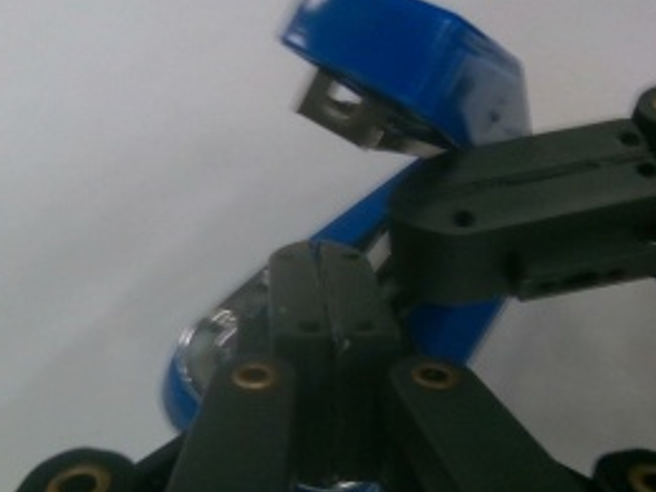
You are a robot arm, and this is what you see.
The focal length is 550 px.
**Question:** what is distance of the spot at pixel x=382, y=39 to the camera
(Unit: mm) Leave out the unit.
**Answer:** 85

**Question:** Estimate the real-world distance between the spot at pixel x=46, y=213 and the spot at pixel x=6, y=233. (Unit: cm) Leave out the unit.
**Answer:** 1.3

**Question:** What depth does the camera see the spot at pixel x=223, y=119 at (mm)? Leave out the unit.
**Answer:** 196

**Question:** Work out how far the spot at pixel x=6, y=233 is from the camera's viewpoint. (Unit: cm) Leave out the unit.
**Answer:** 14.6

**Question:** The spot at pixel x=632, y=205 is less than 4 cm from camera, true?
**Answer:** no

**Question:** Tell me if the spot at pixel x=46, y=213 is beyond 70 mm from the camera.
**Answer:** yes

